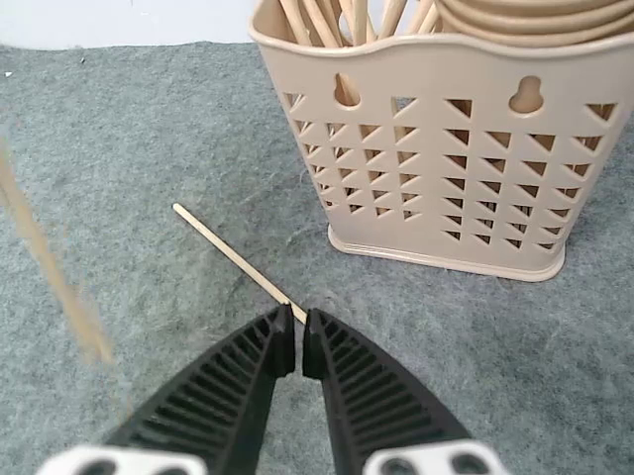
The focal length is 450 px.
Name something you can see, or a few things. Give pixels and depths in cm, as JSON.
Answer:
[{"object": "basket", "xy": [436, 168], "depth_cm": 20.5}, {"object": "loose chopstick", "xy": [233, 257], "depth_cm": 31.4}]

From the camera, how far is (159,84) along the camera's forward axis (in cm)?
46.0

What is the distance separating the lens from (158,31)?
0.492m

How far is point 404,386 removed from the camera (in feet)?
0.314

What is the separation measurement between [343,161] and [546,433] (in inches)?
6.56

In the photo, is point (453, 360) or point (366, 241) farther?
point (366, 241)

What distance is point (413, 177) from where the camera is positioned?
0.220 metres

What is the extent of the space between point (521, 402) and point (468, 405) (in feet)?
0.087

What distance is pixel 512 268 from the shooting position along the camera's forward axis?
0.855 ft

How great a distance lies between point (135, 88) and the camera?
466mm

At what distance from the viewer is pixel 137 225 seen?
35.5 cm

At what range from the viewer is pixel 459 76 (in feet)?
0.521

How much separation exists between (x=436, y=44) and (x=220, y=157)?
260 millimetres

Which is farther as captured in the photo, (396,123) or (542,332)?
(542,332)

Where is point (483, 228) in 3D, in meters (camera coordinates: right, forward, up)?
(0.082, 0.235, 0.005)

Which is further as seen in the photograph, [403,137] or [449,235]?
[449,235]

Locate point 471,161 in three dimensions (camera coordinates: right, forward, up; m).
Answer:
(0.062, 0.195, 0.033)

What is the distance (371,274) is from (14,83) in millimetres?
511
